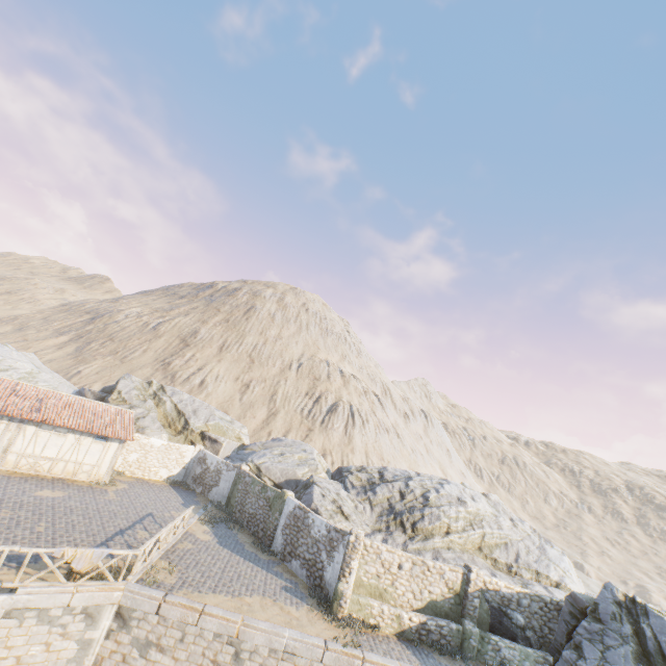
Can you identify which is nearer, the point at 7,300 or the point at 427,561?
the point at 427,561

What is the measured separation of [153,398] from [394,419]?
50213 millimetres

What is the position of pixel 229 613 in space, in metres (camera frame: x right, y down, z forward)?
(-3.73, 10.11, 12.00)

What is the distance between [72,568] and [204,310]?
7209 cm

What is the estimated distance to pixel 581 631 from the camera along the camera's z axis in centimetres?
1280

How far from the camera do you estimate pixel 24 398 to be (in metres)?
20.4

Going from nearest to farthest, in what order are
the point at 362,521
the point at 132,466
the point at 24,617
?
1. the point at 24,617
2. the point at 362,521
3. the point at 132,466

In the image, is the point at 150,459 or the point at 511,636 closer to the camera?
the point at 511,636

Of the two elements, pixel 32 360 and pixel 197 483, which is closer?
pixel 197 483

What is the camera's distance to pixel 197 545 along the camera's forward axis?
17000 millimetres

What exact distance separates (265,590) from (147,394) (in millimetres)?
25406

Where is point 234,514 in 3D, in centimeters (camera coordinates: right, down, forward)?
(-688, 1271, 2331)

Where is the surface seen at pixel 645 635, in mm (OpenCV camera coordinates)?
(11247, 10872, 11977)

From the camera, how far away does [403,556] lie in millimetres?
16016

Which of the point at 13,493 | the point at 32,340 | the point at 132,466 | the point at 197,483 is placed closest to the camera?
the point at 13,493

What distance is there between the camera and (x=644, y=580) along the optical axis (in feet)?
234

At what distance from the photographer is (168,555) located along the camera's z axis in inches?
594

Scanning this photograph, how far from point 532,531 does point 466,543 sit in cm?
762

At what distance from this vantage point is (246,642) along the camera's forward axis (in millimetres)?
11664

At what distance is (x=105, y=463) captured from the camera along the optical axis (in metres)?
21.9

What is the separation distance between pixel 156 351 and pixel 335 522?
52619mm

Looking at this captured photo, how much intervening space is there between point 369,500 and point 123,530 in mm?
15395

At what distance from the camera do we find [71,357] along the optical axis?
55.0 m
